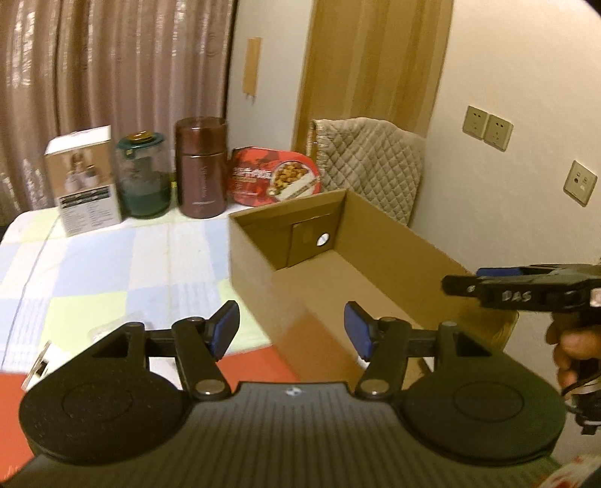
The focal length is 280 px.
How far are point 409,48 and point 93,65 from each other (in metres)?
1.308

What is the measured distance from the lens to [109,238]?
1.518 feet

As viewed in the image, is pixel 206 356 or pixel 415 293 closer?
pixel 206 356

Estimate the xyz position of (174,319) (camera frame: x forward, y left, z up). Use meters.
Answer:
(0.356, 0.165, -0.113)

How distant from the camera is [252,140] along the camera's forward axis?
988 mm

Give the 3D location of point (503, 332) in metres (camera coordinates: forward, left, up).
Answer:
(0.245, -0.245, -0.109)

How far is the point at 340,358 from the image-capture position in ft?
0.712

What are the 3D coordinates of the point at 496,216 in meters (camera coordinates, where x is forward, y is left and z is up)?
(0.679, -0.609, 0.065)

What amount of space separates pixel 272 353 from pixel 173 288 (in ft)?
0.607

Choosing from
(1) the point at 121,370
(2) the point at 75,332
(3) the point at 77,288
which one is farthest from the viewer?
(3) the point at 77,288

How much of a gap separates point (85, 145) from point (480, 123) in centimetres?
99.9

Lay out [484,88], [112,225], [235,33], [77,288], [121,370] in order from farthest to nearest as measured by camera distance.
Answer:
[235,33] > [484,88] > [112,225] > [77,288] > [121,370]

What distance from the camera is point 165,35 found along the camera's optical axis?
3.112 ft

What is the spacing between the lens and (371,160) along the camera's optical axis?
0.747 metres

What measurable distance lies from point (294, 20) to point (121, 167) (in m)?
0.562

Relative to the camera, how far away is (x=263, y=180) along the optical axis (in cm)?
59.9

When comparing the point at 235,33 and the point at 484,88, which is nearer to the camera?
the point at 484,88

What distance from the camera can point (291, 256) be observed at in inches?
18.26

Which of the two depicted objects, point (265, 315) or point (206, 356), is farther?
point (265, 315)

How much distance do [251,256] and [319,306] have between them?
15.6 cm

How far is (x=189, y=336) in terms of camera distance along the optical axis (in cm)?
8.6

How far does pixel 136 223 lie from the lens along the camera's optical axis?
51.7 cm

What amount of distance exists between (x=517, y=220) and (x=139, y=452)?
890mm
